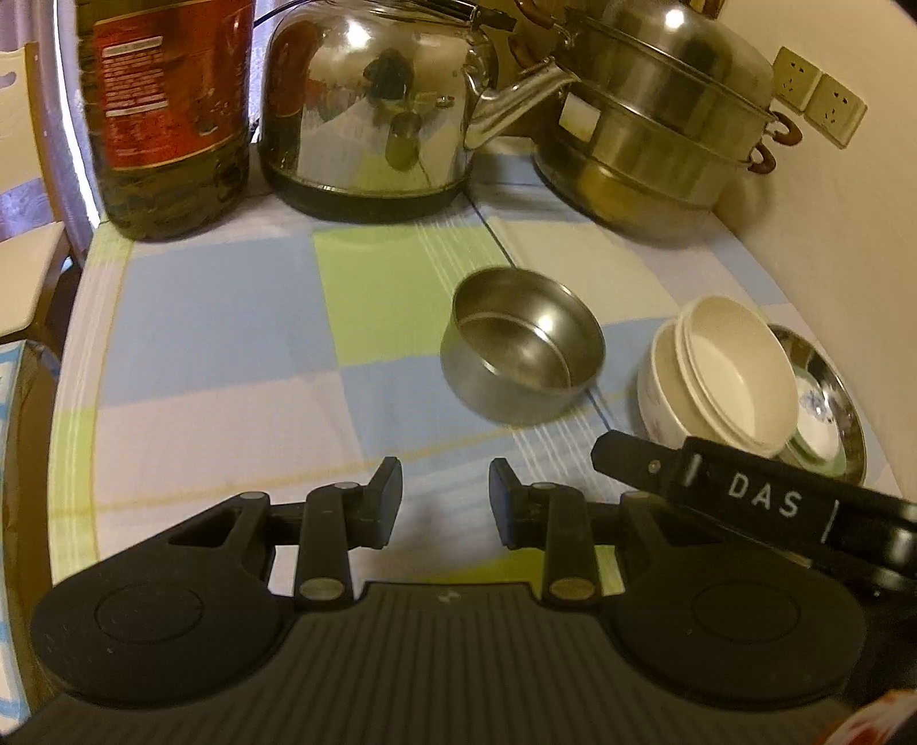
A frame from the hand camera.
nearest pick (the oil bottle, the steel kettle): the oil bottle
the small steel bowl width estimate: 11 cm
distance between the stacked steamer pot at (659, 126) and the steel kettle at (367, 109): 28 cm
